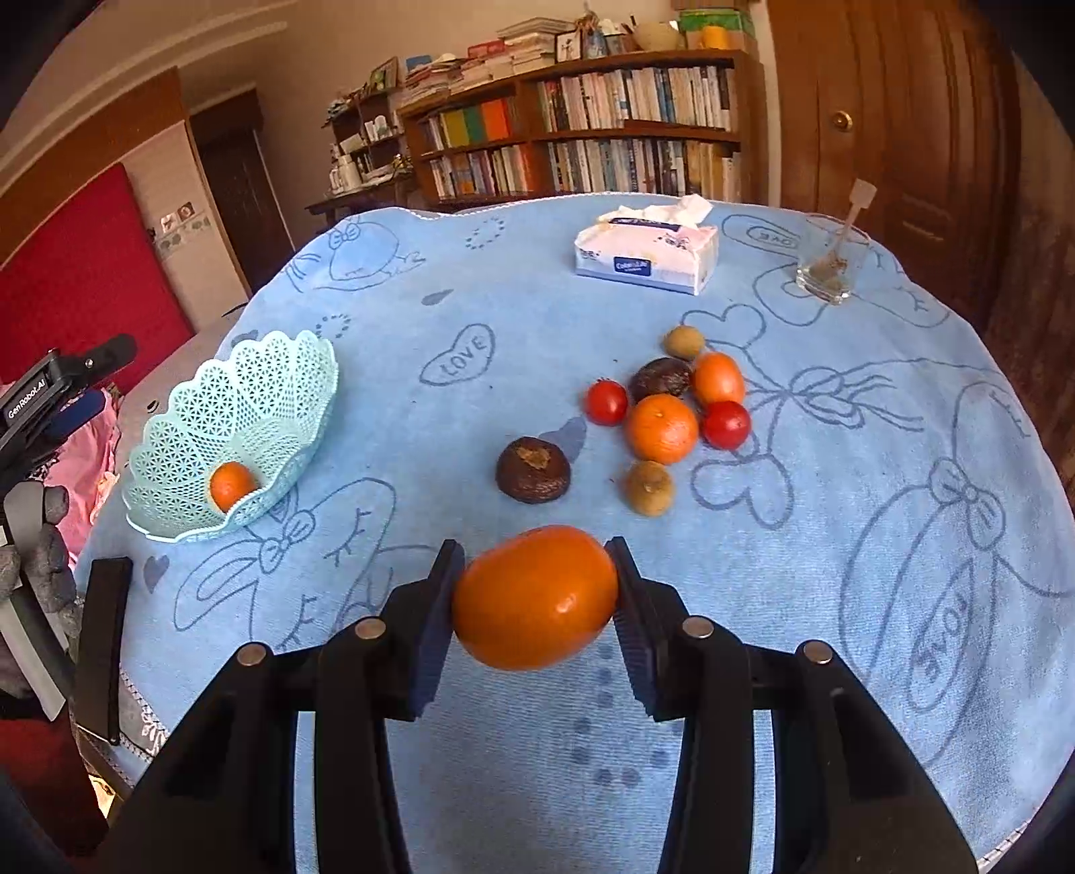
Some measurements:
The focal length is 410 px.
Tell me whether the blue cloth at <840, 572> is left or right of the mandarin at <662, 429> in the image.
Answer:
right
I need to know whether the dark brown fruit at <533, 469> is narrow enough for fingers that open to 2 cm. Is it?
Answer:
no
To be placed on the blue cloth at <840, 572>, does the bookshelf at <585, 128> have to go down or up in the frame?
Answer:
down
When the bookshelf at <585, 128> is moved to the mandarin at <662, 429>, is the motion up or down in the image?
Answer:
down
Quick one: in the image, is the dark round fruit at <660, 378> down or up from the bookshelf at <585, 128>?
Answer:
down
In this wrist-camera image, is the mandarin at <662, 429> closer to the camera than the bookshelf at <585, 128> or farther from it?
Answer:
closer
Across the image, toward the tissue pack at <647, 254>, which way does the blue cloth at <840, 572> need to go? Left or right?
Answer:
left
